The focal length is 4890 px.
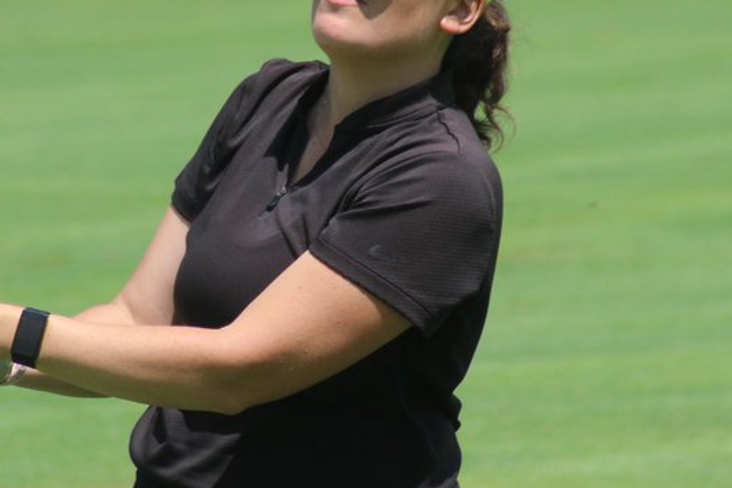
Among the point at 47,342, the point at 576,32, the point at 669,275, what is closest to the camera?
the point at 47,342

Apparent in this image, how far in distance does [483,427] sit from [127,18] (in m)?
17.6

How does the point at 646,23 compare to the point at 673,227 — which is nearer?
the point at 673,227

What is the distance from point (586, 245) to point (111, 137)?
4855 millimetres

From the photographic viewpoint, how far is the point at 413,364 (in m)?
7.25

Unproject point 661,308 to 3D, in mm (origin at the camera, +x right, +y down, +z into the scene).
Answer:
(1035, 225, 17169)

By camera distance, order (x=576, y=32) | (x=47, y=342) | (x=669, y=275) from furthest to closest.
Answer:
(x=576, y=32), (x=669, y=275), (x=47, y=342)

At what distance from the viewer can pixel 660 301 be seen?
17356mm

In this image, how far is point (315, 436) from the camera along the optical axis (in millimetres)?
7228

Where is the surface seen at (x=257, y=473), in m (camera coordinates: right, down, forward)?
(-0.16, 0.34, 7.23)

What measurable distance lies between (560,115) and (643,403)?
996 centimetres

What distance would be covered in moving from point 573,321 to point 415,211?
9823 mm

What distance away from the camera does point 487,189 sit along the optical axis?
7144mm

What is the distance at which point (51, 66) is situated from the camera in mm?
27790

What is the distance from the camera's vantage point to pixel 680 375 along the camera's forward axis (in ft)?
50.3

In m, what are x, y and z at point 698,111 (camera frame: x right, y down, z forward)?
(1.68, -0.67, 24.70)

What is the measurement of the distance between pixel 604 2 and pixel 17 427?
18.9 meters

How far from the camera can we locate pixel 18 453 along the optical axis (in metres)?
13.7

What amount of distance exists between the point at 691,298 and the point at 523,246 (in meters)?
1.75

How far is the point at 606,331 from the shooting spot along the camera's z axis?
16.5m

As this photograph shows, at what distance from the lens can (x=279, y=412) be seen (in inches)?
285

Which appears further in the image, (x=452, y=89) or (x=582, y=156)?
(x=582, y=156)

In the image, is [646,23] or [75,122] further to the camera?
[646,23]
